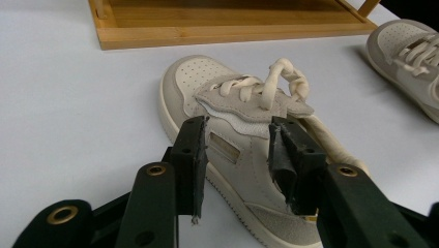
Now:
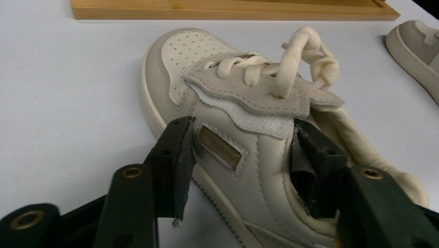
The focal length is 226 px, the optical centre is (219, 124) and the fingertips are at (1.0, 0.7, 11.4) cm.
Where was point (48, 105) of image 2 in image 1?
[88, 121]
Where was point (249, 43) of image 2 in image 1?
[245, 62]
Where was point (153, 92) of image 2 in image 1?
[170, 108]
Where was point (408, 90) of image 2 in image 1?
[383, 95]
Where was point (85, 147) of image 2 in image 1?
[118, 151]
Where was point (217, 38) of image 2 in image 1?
[218, 62]
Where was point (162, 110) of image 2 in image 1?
[178, 121]
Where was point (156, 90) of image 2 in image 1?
[173, 106]
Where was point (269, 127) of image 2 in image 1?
[258, 131]
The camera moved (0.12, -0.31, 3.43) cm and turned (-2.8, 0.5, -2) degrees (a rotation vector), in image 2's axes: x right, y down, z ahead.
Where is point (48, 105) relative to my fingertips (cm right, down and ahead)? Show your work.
Same point in image 1: (88, 121)
Lens distortion: small
Without the rotation = (88, 121) rotated by (2.8, -0.5, 2) degrees = (85, 105)
Disparity in x = 85 - 48 = 37 px
Pixels from centre = 85 - 219 = -134 px
Depth = (focal length · move right - pixels from centre · move ahead) / disparity = (226 · 0.12 - (-134) · 3.43) / 37 = (27.12 - (-459.62)) / 37 = 486.74 / 37 = 13.2 cm
Right of the camera ≈ -10.2 cm
Down from the camera ≈ -1.1 cm
Offset = (right, down, depth) - fingertips = (-10.2, -1.1, 13.2) - (1.0, 0.7, 11.4) = (-11.2, -1.8, 1.8) cm
Would the fingertips close on that exact spot? no
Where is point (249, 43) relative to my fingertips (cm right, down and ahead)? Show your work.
Same point in image 1: (245, 62)
Lens distortion: small
Without the rotation = (245, 62) rotated by (2.8, -0.5, 2) degrees = (246, 51)
Disparity in y = 51 - 43 = 8 px, too small to triangulate
Depth ≈ 21.8 cm
Right of the camera = (x - centre x) · depth / focal length = (249 - 219) · 21.8 / 226 = 2.9 cm
Down from the camera = (y - centre y) · depth / focal length = (43 - 124) · 21.8 / 226 = -7.8 cm
Offset = (right, down, depth) - fingertips = (2.9, -7.8, 21.8) - (1.0, 0.7, 11.4) = (1.9, -8.5, 10.4) cm
Would the fingertips close on that exact spot? no
